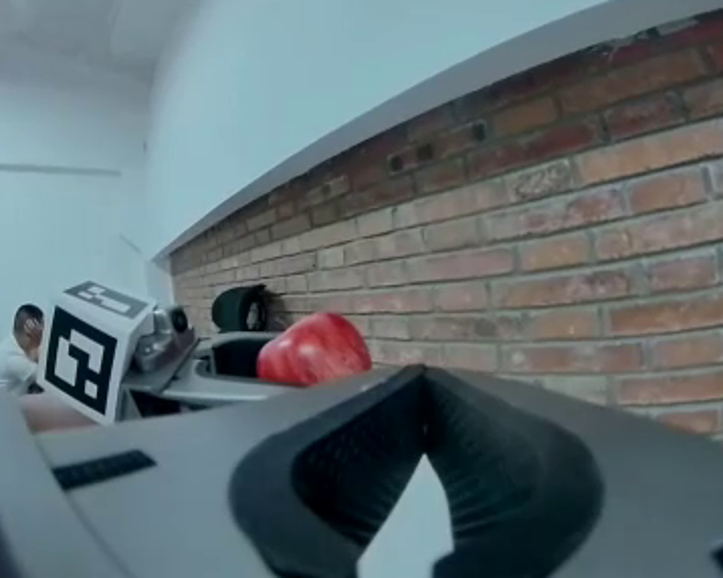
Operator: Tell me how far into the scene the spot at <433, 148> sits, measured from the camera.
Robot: 51.4cm or so.
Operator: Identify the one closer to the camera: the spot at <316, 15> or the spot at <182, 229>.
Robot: Closer: the spot at <316, 15>
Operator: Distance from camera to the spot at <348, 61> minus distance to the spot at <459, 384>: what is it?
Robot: Around 35.2cm, I think.
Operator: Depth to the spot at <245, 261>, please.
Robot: Looks like 116.2cm.
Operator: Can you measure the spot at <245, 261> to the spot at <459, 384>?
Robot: Somewhere around 116.7cm.
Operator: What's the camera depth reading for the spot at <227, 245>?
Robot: That's 128.0cm.
